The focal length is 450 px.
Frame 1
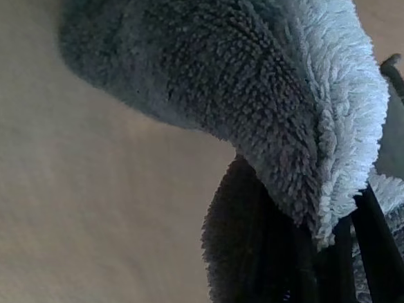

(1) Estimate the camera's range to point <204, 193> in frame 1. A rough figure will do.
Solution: 26 centimeters.
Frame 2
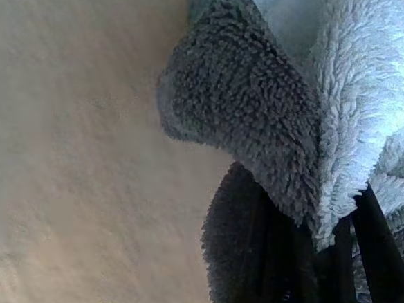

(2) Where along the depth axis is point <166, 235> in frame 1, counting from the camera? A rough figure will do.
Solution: 27 centimeters.
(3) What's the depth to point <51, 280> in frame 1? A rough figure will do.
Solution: 26 centimeters.
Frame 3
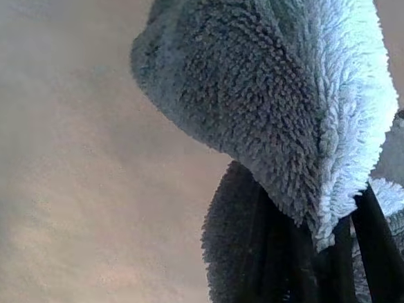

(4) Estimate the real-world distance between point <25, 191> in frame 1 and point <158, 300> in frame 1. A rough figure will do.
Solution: 12 centimeters.
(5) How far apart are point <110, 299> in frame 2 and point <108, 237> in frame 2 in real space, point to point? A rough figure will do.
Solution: 4 centimeters.
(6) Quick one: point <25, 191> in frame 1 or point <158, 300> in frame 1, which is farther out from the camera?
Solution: Point <158, 300> in frame 1.
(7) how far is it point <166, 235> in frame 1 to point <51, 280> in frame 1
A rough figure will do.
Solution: 7 centimeters.
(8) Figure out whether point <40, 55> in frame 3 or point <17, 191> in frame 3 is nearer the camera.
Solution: Point <40, 55> in frame 3.
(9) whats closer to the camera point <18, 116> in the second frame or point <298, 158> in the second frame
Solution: Point <298, 158> in the second frame.
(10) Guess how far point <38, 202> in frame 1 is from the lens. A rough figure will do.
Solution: 24 centimeters.
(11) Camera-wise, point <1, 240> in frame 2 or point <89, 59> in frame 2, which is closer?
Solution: Point <89, 59> in frame 2.
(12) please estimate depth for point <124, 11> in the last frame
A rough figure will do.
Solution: 27 centimeters.
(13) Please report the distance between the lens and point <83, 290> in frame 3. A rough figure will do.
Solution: 36 centimeters.
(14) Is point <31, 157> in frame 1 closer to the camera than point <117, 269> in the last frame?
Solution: Yes.
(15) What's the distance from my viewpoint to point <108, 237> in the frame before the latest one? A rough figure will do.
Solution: 23 centimeters.
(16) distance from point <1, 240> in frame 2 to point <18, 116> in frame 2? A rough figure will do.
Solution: 6 centimeters.
